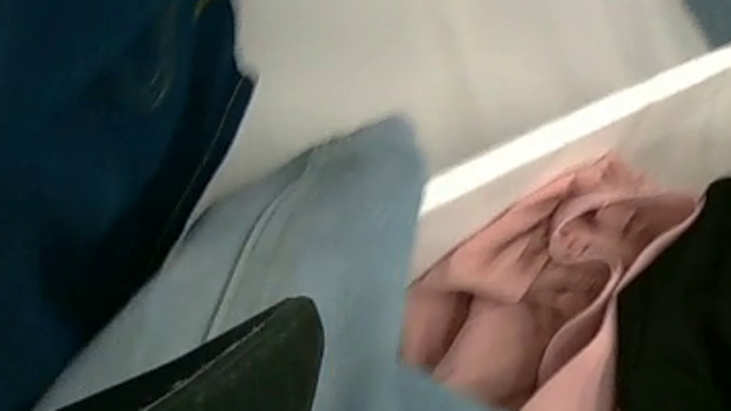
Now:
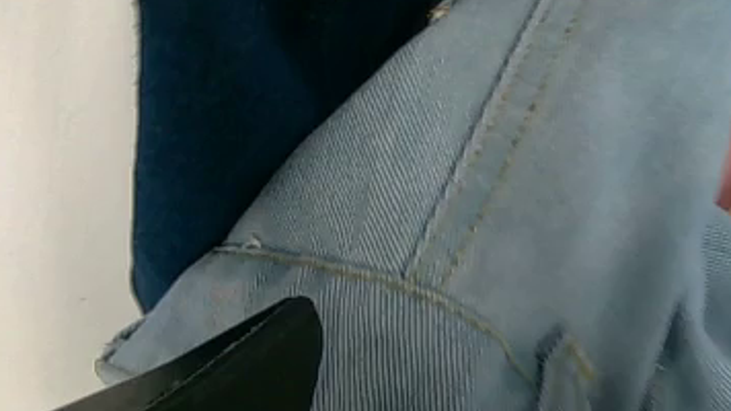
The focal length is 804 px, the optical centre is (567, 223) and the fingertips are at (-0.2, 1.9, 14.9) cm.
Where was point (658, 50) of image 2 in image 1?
[341, 263]
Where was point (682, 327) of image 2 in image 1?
out of view
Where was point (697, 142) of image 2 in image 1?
[375, 326]
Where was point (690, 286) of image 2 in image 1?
out of view
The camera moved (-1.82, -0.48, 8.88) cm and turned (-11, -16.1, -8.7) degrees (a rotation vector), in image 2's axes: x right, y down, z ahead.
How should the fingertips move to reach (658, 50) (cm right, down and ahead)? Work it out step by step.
Match in image 1: (341, 263)
Lens distortion: small
Without the rotation = (341, 263) rotated by (11, 16.1, 8.7) degrees = (580, 92)
Shift in x = 580 - 658 = -78 px
Pixels from centre = 580 - 567 = 13 px
Depth = (focal length · move right - pixels from centre · move ahead) / shift = (804 · (-1.82) - 13 · 8.88) / (-78) = (-1463.28 - 115.44) / (-78) = -1578.72 / (-78) = 20.2 cm
Right of the camera = (x - centre x) · depth / focal length = (658 - 567) · 20.2 / 804 = 2.3 cm
Down from the camera = (y - centre y) · depth / focal length = (50 - 223) · 20.2 / 804 = -4.3 cm
Offset = (right, down, depth) - fingertips = (2.3, -4.3, 20.2) - (-0.2, 1.9, 14.9) = (2.5, -6.2, 5.3) cm
Between the fingers? no
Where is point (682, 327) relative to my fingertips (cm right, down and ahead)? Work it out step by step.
Match in image 1: out of view, so can't triangulate
Depth by eye ≈ 19.5 cm
Right of the camera = (x - centre x) · depth / focal length = (682 - 567) · 19.5 / 804 = 2.8 cm
Down from the camera = (y - centre y) · depth / focal length = (327 - 223) · 19.5 / 804 = 2.5 cm
Offset = (right, down, depth) - fingertips = (2.8, 2.5, 19.5) - (-0.2, 1.9, 14.9) = (3.0, 0.6, 4.6) cm
Between the fingers? no
